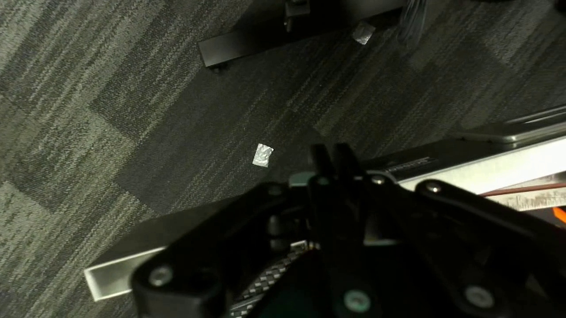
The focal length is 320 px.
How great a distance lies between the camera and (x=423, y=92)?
957 mm

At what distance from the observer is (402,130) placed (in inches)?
37.93

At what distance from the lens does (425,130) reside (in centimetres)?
96.3

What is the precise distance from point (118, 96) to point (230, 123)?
0.342 m

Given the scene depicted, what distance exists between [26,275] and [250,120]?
0.834 m

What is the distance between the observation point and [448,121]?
0.961 m

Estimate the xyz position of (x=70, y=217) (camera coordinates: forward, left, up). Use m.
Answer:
(0.986, 0.652, -0.177)

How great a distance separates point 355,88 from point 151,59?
1.989 ft

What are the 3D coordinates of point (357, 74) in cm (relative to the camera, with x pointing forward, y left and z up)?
(95.7, -21.3, 25.1)

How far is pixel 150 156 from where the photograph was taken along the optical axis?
97.2 centimetres

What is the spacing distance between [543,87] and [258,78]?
836mm

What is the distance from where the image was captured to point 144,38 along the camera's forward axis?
0.951 m

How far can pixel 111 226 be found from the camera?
3.236ft

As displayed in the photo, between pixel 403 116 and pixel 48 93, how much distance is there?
105.3 centimetres

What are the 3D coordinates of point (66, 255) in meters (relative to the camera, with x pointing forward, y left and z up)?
(0.992, 0.668, -0.293)

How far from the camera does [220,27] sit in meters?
0.949

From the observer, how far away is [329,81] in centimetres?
95.8

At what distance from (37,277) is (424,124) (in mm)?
1258
